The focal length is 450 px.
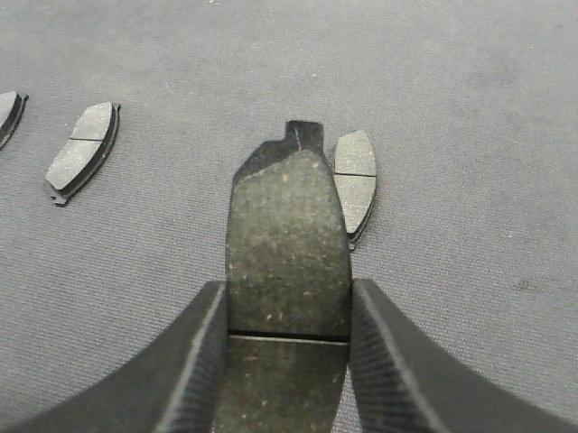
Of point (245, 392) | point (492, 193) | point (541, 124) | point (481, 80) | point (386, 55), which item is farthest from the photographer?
point (386, 55)

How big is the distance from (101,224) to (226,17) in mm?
277

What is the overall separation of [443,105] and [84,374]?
347 mm

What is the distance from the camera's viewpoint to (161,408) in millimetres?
64

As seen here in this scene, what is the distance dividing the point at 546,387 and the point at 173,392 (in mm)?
266

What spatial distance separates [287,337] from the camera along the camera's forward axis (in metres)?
0.117

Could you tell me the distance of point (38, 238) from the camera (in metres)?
0.349

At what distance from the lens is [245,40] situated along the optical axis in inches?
18.57

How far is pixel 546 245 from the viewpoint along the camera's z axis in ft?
1.022

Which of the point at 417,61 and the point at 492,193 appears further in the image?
the point at 417,61

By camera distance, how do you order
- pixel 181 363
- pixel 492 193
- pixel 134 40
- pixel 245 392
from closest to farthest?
pixel 181 363 < pixel 245 392 < pixel 492 193 < pixel 134 40

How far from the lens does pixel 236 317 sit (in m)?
0.116

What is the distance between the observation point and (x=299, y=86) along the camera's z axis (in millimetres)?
424

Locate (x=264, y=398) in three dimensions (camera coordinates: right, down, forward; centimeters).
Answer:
(-0.7, 5.1, 11.7)

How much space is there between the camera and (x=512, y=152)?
360 millimetres

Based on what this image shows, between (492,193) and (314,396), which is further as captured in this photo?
(492,193)

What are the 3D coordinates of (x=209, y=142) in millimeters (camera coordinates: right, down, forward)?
(-71, -53, 392)

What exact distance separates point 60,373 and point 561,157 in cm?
39.3

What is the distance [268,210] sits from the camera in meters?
0.115

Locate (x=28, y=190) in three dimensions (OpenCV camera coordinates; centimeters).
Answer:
(-21.8, -1.0, 37.7)

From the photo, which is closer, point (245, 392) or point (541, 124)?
point (245, 392)

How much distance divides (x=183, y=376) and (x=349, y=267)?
0.187ft

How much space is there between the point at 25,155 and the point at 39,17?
22.1 centimetres
